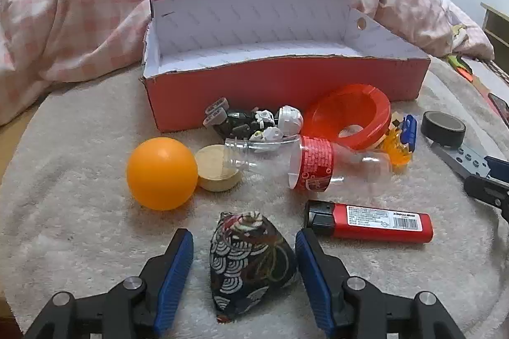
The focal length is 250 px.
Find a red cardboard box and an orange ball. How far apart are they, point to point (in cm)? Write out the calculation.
Red cardboard box: at (263, 42), depth ≈ 31.1 cm
Orange ball: at (162, 171), depth ≈ 11.9 cm
Difference across the image ≈ 18.3 cm
Depth difference = 31.1 − 11.9 = 19.2 cm
Distance = √(difference across the image² + depth difference²) = √(18.3² + 19.2²) = 26.5 cm
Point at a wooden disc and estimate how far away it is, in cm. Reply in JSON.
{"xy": [215, 177], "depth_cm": 14.3}
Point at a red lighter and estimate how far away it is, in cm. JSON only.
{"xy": [340, 220], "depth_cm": 12.5}
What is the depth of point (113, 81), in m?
0.252
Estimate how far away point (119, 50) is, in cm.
25.1
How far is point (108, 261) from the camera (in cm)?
11.6
